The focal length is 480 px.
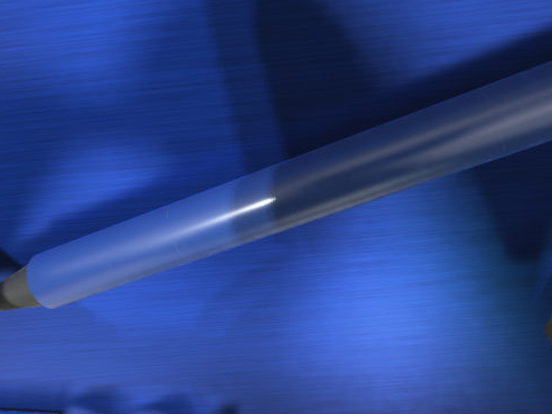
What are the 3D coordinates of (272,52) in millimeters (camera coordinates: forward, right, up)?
(69, -1, 22)

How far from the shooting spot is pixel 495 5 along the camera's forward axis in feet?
0.217

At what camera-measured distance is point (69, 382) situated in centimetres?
11.5

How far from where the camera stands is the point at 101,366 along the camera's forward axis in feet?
0.365

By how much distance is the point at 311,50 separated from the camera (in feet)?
0.226

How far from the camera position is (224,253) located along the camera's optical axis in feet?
0.299

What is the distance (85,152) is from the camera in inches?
3.04

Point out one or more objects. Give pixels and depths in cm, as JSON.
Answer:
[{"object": "pen", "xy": [332, 178], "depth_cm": 7.0}]

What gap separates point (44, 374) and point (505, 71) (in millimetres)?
115

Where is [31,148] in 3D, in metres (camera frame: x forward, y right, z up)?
(0.076, -0.039, 0.009)

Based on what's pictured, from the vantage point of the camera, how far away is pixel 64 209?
0.084 m

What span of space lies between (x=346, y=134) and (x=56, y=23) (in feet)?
0.147

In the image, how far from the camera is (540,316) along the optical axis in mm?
105

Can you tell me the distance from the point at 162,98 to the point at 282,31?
20mm

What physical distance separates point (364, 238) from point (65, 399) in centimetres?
8.7
